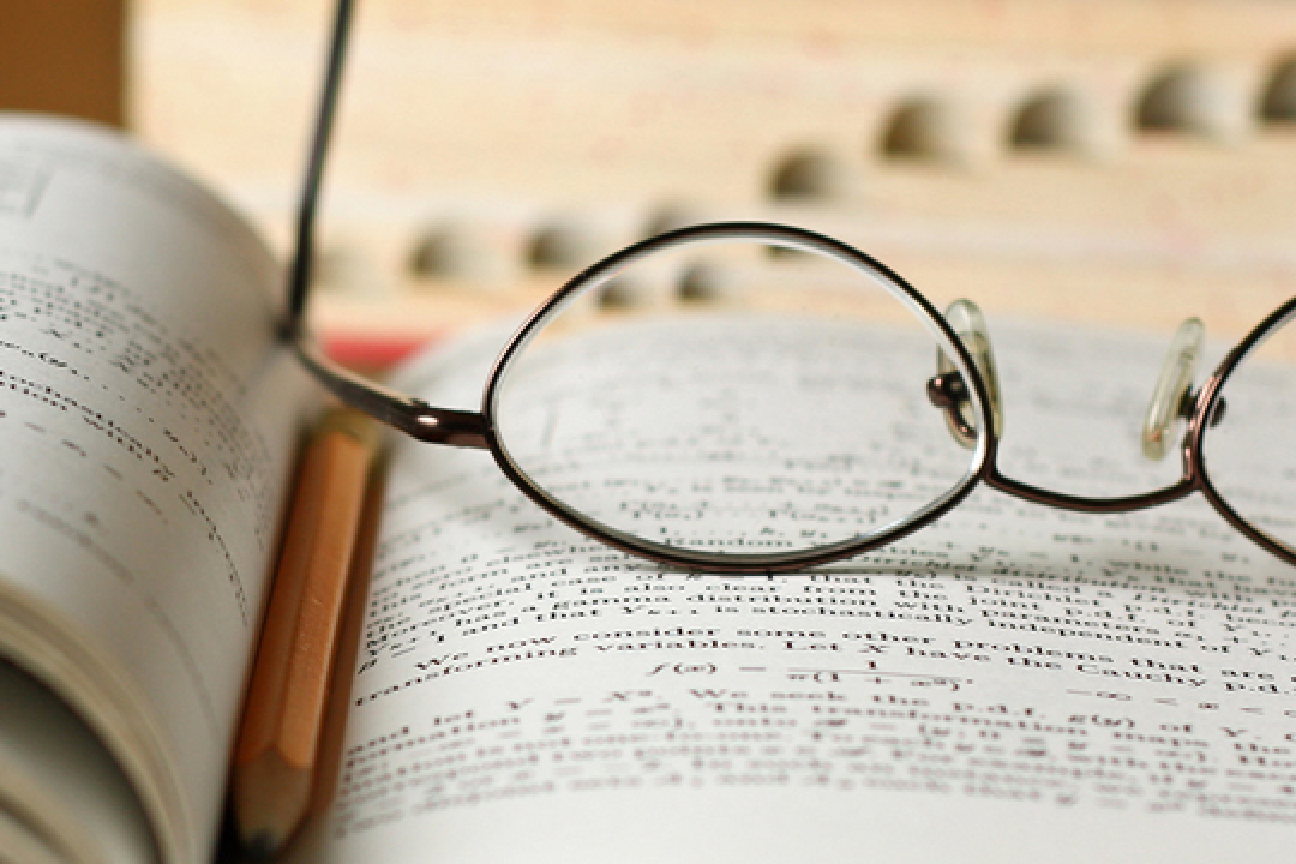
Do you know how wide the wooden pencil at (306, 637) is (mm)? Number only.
8
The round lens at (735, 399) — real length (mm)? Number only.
53
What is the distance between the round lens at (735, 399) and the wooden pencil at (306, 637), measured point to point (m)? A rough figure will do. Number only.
0.06
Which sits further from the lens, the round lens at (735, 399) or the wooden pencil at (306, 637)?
round lens
